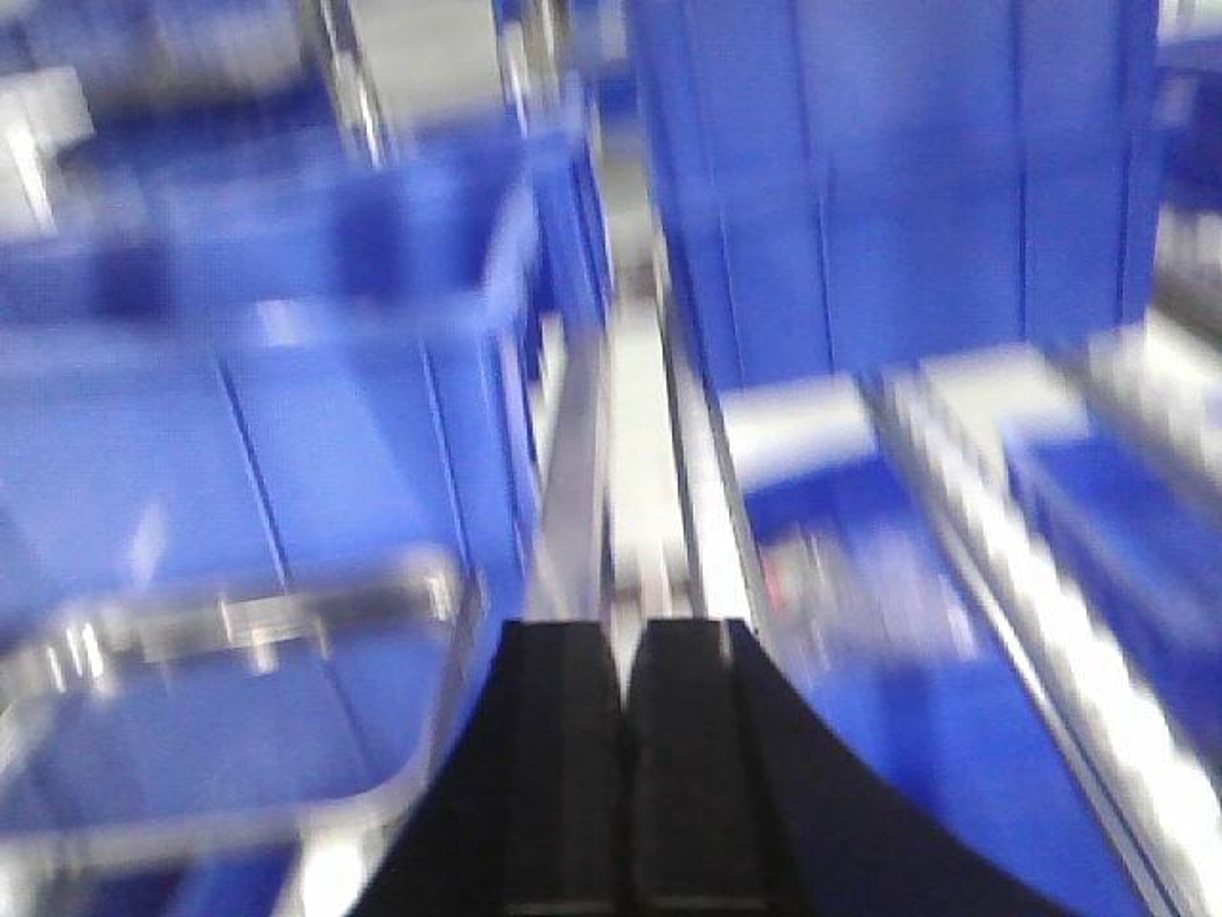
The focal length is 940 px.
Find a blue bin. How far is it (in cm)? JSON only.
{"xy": [898, 182], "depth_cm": 64.2}
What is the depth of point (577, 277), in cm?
77.2
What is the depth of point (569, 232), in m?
0.751
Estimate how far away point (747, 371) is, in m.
0.713
